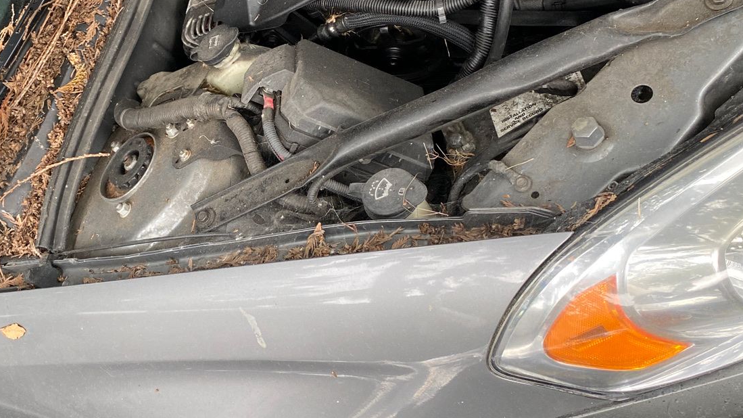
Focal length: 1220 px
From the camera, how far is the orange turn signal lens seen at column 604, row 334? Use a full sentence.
Seen from the camera, the orange turn signal lens seen at column 604, row 334 lies at a depth of 1087 millimeters.
